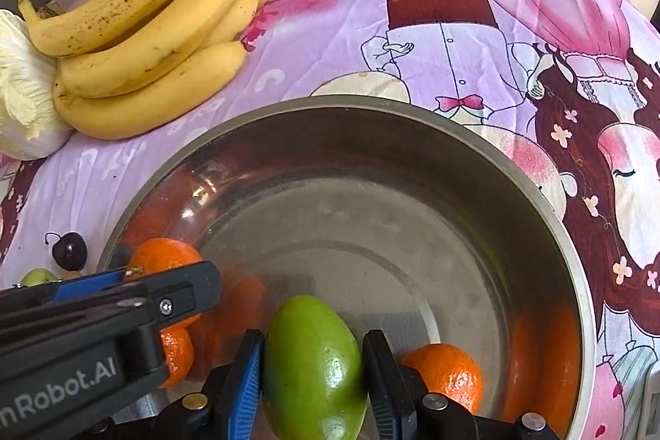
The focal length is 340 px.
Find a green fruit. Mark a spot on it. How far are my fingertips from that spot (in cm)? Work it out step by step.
Where the fingertips would meet: pixel (312, 342), depth ≈ 12.9 cm
Green fruit: pixel (314, 393), depth ≈ 9.5 cm
Ahead = object depth − fingertip depth = 9.5 − 12.9 = -3.4 cm
Right of the fingertips ≈ 0.0 cm
Down from the fingertips ≈ 0.7 cm
Distance = √(ahead² + right² + down²) = √((-3.4)² + 0.0² + 0.7²) = 3.5 cm
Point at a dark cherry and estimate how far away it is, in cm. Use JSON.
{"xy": [69, 251], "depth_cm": 19.4}
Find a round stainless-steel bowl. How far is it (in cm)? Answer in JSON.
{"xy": [381, 209], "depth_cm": 15.8}
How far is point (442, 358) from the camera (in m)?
0.112
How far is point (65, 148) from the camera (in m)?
0.252
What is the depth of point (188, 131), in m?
0.206
